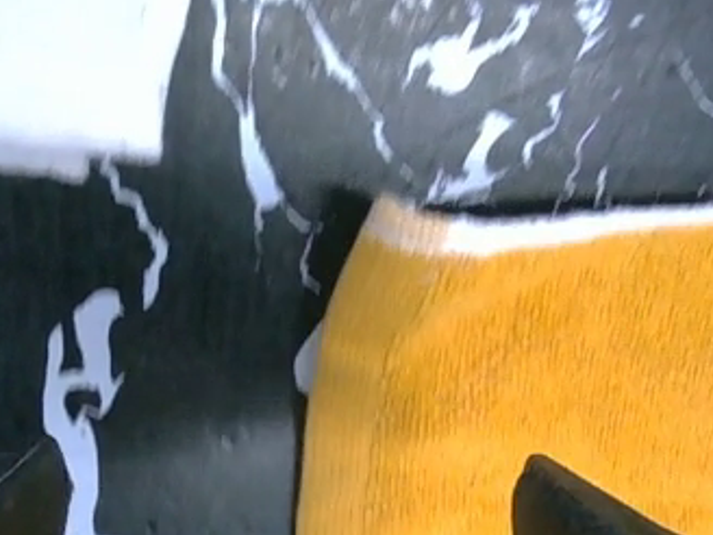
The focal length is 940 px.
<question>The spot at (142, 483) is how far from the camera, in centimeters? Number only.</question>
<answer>17.4</answer>
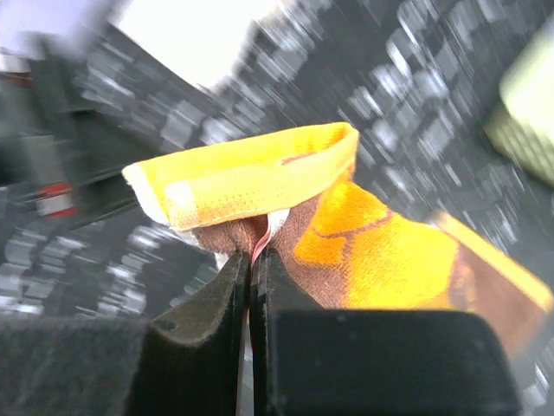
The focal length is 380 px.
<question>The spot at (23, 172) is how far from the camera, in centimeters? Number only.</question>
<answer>21.9</answer>
